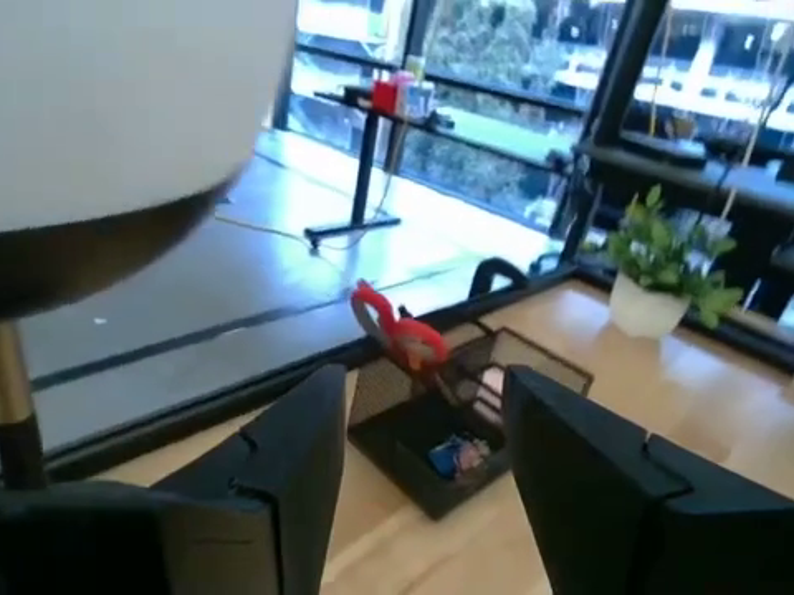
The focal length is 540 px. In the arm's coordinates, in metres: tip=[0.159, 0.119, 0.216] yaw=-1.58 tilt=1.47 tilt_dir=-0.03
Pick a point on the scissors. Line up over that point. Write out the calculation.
Scissors: pixel (394, 331)
Spot straight below the gripper: below the image
Offset right in the image ~ 0.026 m
Offset up in the image ~ 0.208 m
Image right, in the arm's axes = (cos(yaw), sin(yaw)) = (cos(-1.58), sin(-1.58)) = (-0.009, -1.000)
Image up, in the arm's axes = (-sin(yaw), cos(yaw)) = (1.000, -0.009)
Move = offset right * image right + offset up * image up = 0.026 * (-0.009, -1.000) + 0.208 * (1.000, -0.009) = (0.208, -0.028) m
Target = tip + move = (0.159, 0.119) + (0.208, -0.028) = (0.367, 0.091) m
Distance to move = sqrt(0.208**2 + (-0.028)**2) = 0.210 m
Lined up before moving (within 0.02 m)? 0.210 >= 0.02, so no
